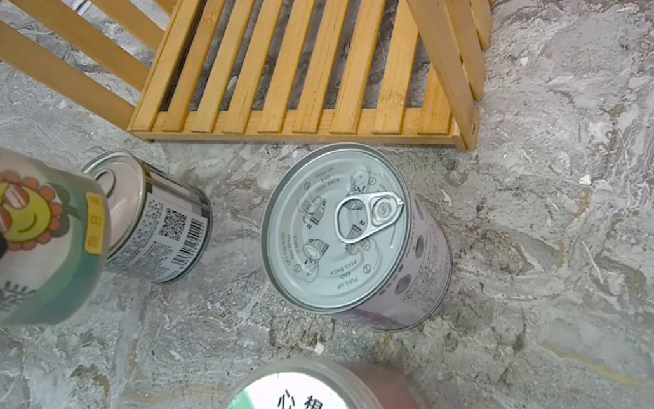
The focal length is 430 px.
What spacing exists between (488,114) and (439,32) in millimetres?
101

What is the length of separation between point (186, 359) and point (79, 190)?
12.7 centimetres

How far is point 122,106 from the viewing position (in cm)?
39.1

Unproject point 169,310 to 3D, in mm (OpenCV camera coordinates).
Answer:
(-112, 73, 340)

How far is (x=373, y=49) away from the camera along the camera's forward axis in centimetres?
29.8

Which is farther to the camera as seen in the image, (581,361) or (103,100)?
(103,100)

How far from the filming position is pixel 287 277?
0.201 metres

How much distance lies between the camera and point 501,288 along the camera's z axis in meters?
0.227

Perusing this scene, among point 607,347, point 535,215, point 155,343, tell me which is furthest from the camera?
point 155,343

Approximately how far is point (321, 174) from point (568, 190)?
141 mm

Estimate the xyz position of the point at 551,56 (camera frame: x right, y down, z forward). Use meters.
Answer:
(0.145, -0.089, 0.254)

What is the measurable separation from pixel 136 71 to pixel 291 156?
0.165 m

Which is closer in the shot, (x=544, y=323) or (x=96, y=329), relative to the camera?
(x=544, y=323)

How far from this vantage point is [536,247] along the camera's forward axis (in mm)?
224

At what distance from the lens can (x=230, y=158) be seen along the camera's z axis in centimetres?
36.2

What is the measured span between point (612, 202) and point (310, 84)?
211 mm

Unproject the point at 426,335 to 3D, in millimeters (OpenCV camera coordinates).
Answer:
(58, 71, 240)

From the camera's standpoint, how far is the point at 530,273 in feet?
0.726

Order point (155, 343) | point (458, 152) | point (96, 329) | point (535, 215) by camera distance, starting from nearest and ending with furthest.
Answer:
1. point (535, 215)
2. point (458, 152)
3. point (155, 343)
4. point (96, 329)

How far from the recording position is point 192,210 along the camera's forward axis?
33.5 cm

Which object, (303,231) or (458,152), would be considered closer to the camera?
(303,231)

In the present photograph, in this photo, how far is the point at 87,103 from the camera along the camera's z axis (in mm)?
369

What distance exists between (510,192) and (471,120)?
4.7 centimetres
